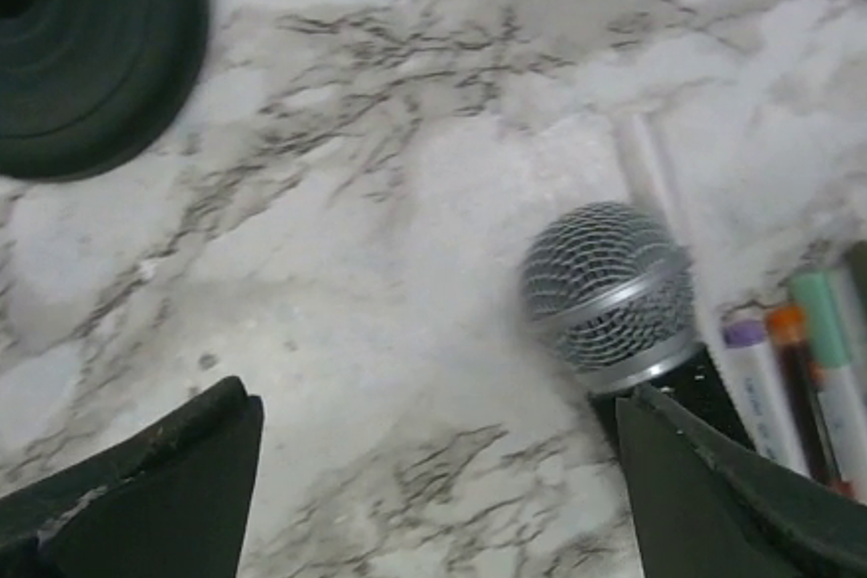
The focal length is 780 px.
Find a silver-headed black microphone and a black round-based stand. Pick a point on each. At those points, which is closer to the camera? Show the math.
Silver-headed black microphone: at (608, 288), depth ~ 20.8 cm
Black round-based stand: at (36, 10), depth ~ 24.2 cm
Depths: 20.8 < 24.2
Answer: silver-headed black microphone
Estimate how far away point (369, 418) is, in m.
0.26
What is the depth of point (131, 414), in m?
0.26
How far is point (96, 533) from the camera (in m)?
0.09
